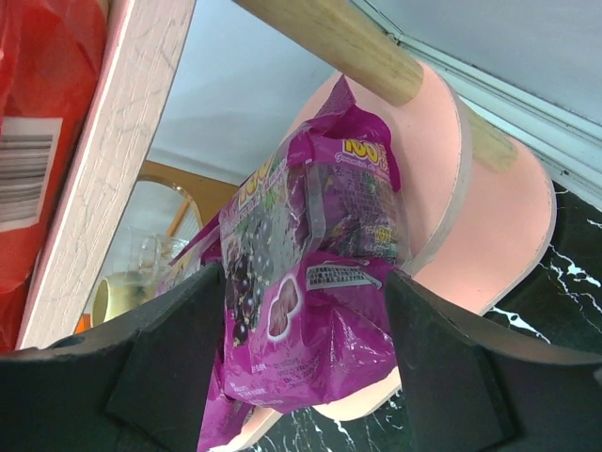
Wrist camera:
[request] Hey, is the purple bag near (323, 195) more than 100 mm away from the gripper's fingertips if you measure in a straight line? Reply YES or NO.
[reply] NO
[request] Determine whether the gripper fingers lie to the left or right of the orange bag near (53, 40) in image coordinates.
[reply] right
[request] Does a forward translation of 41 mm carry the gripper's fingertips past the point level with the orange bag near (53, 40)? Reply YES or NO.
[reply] YES
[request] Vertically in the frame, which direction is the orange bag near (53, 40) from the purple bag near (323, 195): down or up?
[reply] up
